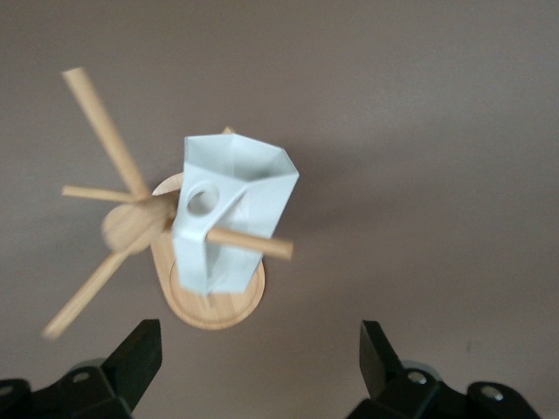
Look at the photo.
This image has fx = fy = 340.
Operator: Estimate how far from the lens the cup near 232,215 is.
Robot: 199 mm
Operator: Estimate how far from the lens pixel 542,337 is.
Robot: 564 mm
Operator: Estimate how far from the lens the peg near 257,244 is.
Robot: 192 mm
Operator: Estimate how far from the lens pixel 393,321 is.
Robot: 517 mm
Operator: Estimate how far from the lens pixel 97,227 is.
Robot: 436 mm
Operator: Estimate how far from the lens pixel 546,135 is.
Robot: 527 mm
Operator: Is the separation between pixel 228,44 and the camera under 1000 mm? Yes or no?
Robot: Yes
Operator: Quick check: how far is the cup near 232,215 from the peg near 257,244?
Robot: 23 mm
